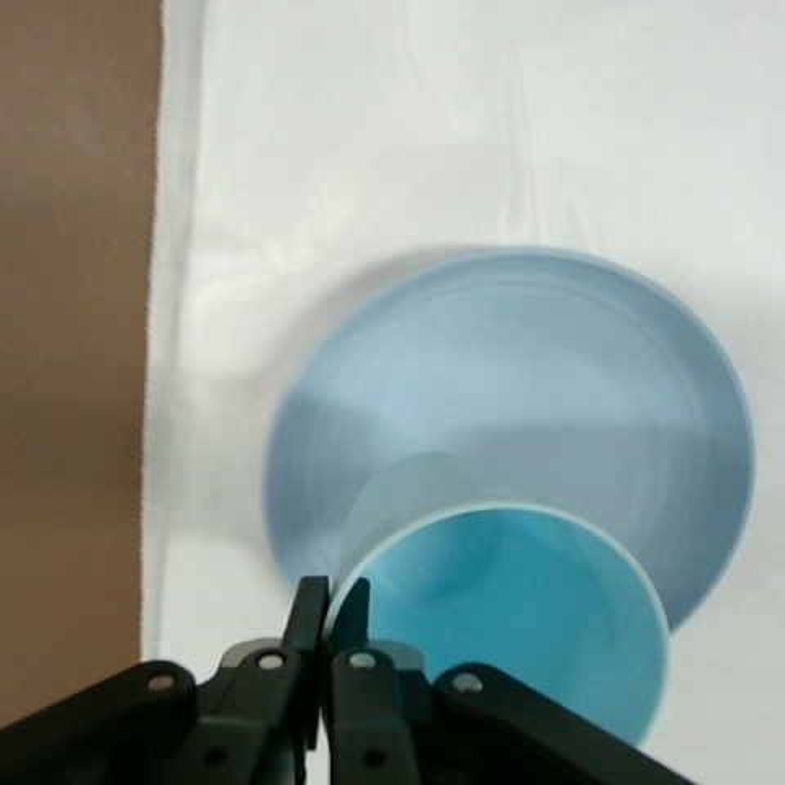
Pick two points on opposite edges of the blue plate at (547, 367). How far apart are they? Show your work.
Real size ≈ 19.8 cm
Opposite edges: (283, 400), (752, 454)
Apparent size = √((752 - 283)² + (454 - 400)²) = 472 px
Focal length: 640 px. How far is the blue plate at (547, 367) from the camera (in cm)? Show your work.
Depth = focal length × real size / apparent size = 640 × 19.8 / 472 = 26.8 cm
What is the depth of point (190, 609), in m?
0.29
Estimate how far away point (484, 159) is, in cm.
24.1
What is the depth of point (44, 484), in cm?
27.8
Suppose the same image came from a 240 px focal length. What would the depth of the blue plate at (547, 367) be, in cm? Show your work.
Depth = focal length × real size / apparent size = 240 × 19.8 / 472 = 10.1 cm
